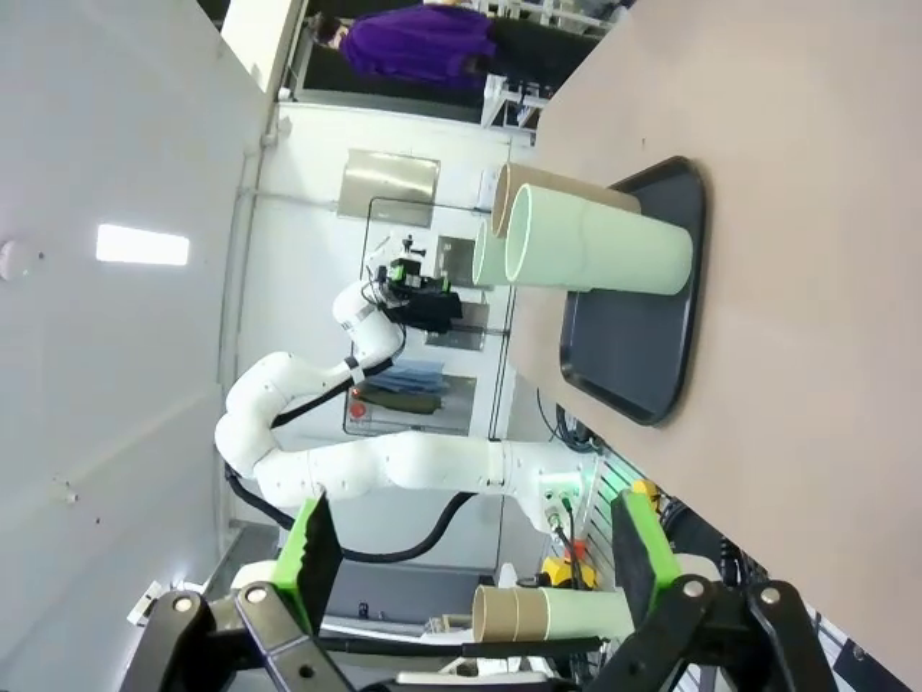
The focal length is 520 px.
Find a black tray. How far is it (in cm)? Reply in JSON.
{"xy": [625, 342], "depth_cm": 56.2}
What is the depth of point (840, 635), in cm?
31.1
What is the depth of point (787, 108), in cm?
30.6
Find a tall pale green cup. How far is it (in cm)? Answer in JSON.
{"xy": [571, 241], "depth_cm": 41.3}
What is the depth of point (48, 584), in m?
1.611
